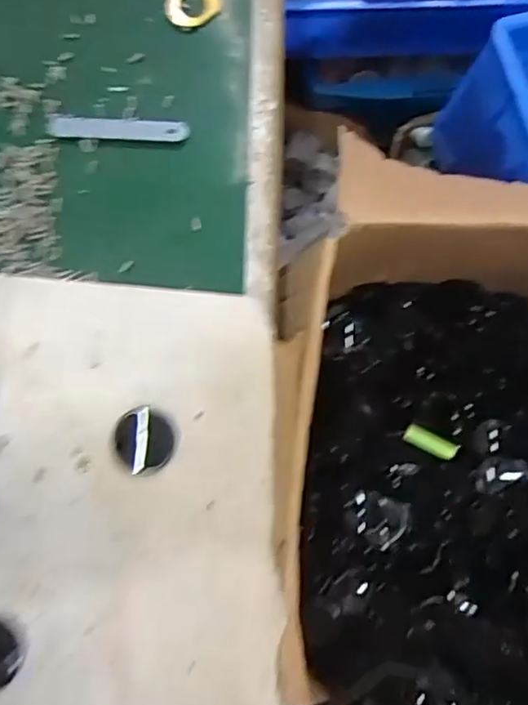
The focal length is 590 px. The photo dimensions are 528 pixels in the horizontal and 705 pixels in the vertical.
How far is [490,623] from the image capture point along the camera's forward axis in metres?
0.519

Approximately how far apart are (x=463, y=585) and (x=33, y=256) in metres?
0.446

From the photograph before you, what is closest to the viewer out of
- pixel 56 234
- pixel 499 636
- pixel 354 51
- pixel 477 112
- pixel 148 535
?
pixel 148 535

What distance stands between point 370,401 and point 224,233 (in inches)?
10.80

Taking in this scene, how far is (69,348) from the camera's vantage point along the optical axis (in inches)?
14.77

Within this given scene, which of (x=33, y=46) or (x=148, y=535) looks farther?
(x=33, y=46)

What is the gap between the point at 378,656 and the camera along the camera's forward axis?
0.515 metres

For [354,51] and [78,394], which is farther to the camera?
[354,51]

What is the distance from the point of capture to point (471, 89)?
2.270ft

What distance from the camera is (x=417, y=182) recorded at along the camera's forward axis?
49.7 cm

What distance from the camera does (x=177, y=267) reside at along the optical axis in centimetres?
38.5

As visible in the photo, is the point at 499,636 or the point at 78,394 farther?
the point at 499,636

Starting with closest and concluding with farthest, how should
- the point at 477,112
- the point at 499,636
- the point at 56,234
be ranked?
the point at 56,234 → the point at 499,636 → the point at 477,112

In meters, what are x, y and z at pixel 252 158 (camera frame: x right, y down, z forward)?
(-0.008, -0.135, 0.400)

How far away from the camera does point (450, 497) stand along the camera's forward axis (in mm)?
574

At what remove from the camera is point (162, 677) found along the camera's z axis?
1.135ft

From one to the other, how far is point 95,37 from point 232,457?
31.8cm

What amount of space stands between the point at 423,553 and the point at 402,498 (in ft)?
0.164

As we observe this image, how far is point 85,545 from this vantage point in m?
0.353

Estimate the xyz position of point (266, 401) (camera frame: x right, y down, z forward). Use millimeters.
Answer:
(1, 29, 370)

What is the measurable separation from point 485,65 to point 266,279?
481 millimetres

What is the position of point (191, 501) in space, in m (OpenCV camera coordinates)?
(-0.043, 0.086, 0.355)

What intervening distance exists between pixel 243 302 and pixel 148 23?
230 mm
